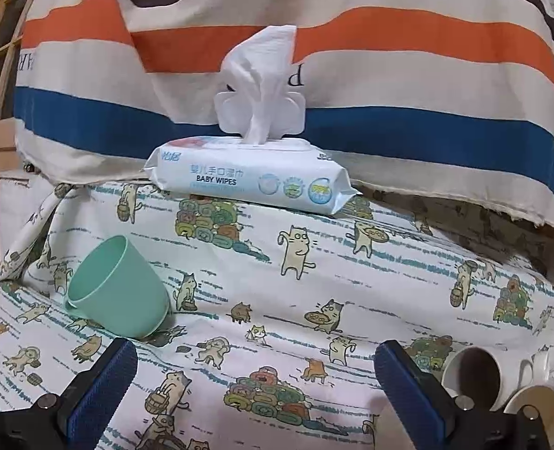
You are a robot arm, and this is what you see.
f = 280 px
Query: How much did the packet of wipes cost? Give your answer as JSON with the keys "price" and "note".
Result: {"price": null, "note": "The photo doesn't show what it cost, so I can't tell."}
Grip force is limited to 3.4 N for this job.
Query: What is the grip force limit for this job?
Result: 3.4 N
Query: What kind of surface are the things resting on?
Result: A cloth with cartoon animal drawings
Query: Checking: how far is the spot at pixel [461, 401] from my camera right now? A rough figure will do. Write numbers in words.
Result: Six centimetres
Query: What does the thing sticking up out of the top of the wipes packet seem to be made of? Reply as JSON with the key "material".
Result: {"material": "soft white tissue-like fabric"}
